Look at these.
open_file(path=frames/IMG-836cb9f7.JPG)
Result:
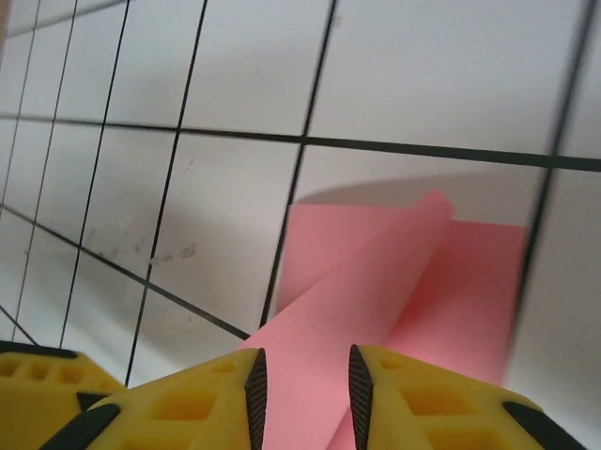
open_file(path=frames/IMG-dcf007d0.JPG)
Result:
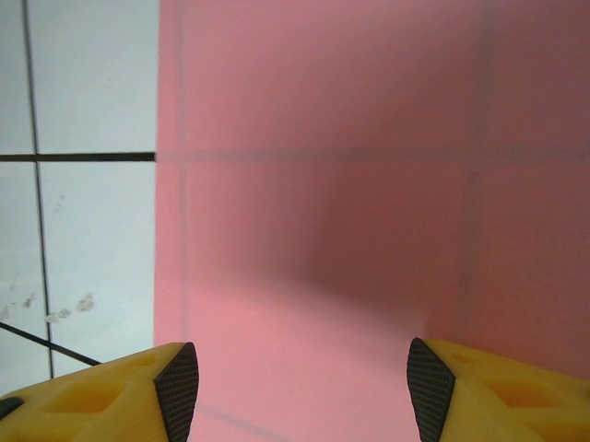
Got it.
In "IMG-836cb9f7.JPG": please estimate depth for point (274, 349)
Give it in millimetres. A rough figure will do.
164 millimeters
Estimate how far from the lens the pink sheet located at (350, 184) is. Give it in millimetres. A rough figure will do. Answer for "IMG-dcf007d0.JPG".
107 millimeters
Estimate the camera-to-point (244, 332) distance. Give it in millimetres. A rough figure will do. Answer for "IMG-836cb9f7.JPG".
186 millimeters
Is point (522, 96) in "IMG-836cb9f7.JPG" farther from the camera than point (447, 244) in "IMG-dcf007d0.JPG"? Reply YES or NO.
YES
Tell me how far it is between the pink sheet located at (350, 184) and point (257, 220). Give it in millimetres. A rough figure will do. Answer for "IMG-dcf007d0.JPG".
35 millimeters
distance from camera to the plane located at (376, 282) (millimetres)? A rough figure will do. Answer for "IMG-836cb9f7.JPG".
146 millimeters
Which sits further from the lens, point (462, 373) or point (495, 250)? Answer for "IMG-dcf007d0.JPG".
point (495, 250)
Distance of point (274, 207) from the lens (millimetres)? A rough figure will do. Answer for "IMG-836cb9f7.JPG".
182 millimeters
